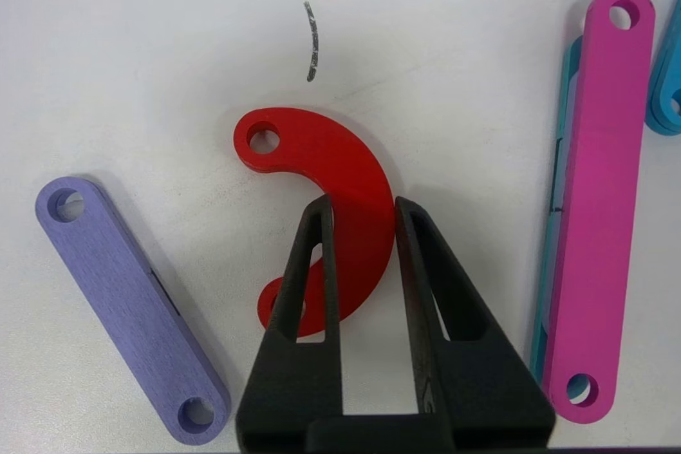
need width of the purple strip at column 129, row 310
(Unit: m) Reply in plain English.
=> The width across the purple strip at column 129, row 310 works out to 0.020 m.
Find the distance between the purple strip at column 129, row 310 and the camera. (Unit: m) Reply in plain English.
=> The camera is separated from the purple strip at column 129, row 310 by 0.119 m.
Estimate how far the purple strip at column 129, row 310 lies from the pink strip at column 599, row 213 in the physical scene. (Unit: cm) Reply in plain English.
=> The segment joining the pink strip at column 599, row 213 and the purple strip at column 129, row 310 has a length of 14.0 cm.
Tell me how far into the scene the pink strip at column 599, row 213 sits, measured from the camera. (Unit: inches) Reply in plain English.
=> Measured from the camera, the pink strip at column 599, row 213 is 4.8 in away.
